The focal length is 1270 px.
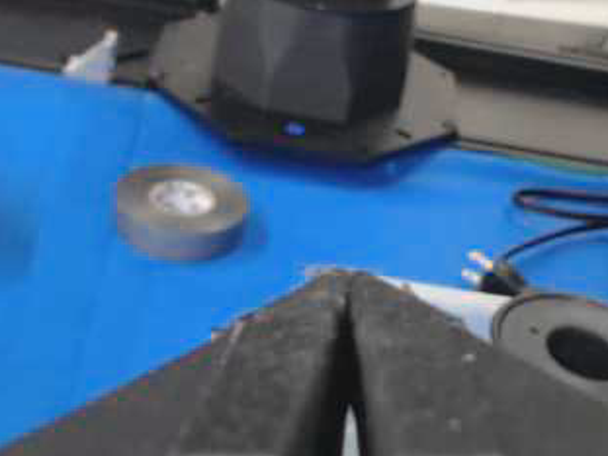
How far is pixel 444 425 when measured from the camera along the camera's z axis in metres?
0.10

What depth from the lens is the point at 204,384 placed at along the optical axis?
10.9 centimetres

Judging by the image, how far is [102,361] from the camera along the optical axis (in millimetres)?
604

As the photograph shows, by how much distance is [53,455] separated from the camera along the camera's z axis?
92mm

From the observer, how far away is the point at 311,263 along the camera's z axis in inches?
27.40

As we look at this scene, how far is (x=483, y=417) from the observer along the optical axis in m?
0.10

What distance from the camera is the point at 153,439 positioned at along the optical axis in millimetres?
95

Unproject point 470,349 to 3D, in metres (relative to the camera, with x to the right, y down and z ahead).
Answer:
(0.016, 0.011, 0.118)

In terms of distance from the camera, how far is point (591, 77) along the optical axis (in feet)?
3.13

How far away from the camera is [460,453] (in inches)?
3.57
